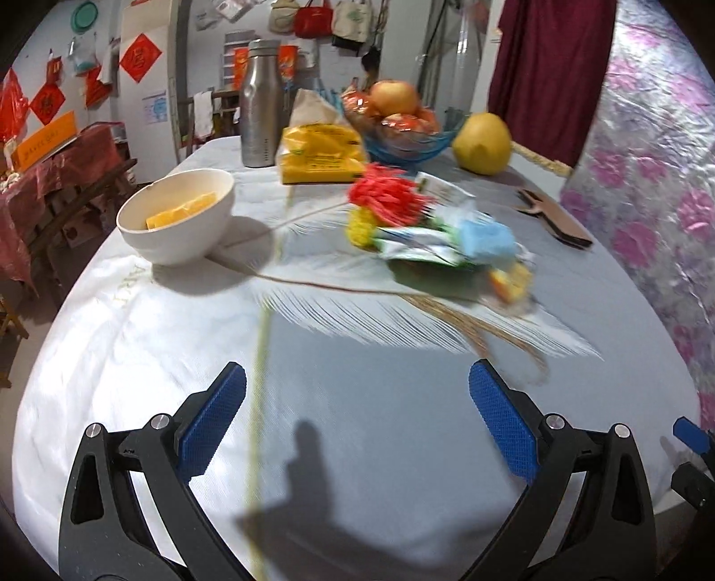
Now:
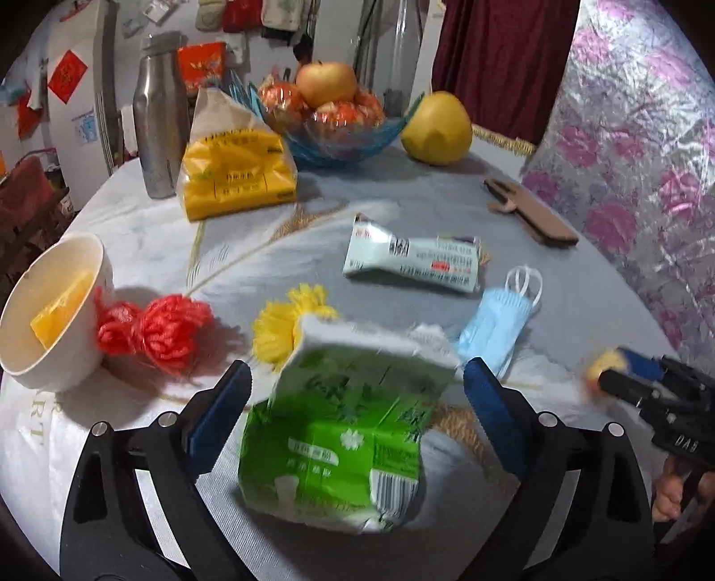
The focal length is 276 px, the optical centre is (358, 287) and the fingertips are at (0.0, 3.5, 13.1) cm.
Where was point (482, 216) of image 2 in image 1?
[511, 213]
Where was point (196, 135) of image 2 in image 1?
[295, 122]
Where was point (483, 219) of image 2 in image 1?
[512, 215]
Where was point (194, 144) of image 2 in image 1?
[292, 128]
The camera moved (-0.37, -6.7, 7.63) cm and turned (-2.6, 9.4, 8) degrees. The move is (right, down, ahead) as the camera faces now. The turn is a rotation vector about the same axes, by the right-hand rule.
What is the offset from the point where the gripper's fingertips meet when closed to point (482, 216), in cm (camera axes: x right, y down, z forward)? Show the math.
Match in image 1: (511, 213)
Lens distortion: too large to triangulate
Depth: about 31.0 cm
Right of the camera: about 15.4 cm
Down from the camera: about -8.8 cm
Offset = (right, down, depth) - fingertips = (15.4, -8.8, 31.0) - (0.0, 3.5, 13.1) = (15.4, -12.3, 17.9) cm
Would the fingertips close on that exact spot? no
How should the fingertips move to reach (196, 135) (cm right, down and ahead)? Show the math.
Match in image 1: (295, 122)
Lens distortion: too large to triangulate
Depth: about 20.9 cm
Right of the camera: about -16.2 cm
Down from the camera: about -15.2 cm
Offset = (right, down, depth) - fingertips = (-16.2, -15.2, 20.9) - (0.0, 3.5, 13.1) = (-16.2, -18.7, 7.8) cm
Would the fingertips close on that exact spot? no
